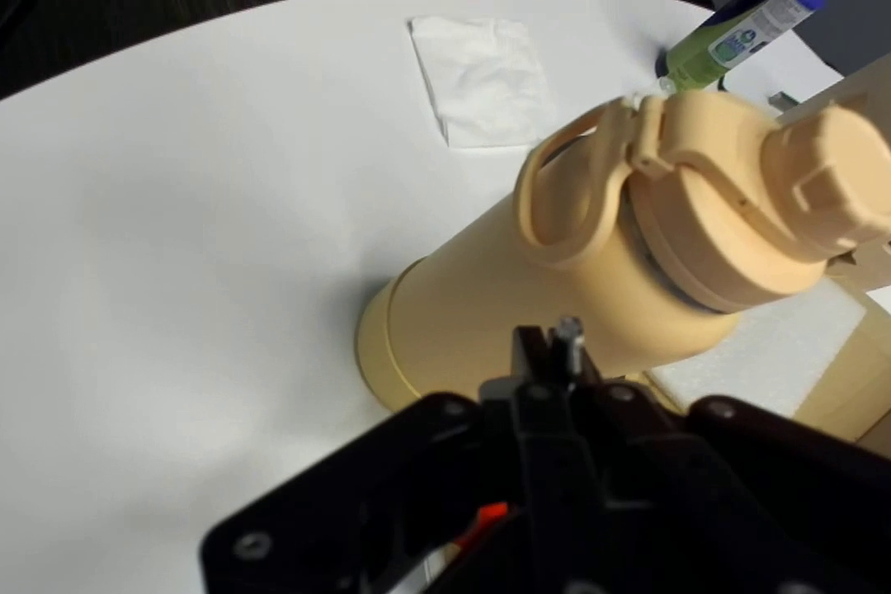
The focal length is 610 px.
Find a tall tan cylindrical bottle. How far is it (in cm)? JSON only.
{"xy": [678, 215], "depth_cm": 17.3}
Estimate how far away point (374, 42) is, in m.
0.433
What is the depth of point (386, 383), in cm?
33.0
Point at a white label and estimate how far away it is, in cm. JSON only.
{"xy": [744, 38], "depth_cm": 51.5}
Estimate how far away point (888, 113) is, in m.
0.488
